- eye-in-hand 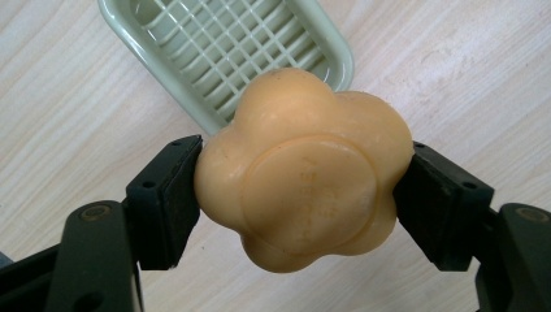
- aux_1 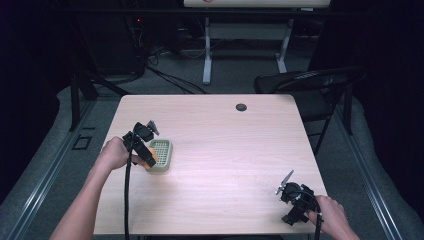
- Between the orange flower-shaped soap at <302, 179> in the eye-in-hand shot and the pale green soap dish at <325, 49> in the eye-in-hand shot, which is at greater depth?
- Probably the pale green soap dish.
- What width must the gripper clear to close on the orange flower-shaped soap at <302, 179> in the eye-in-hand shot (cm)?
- Approximately 6.2 centimetres.
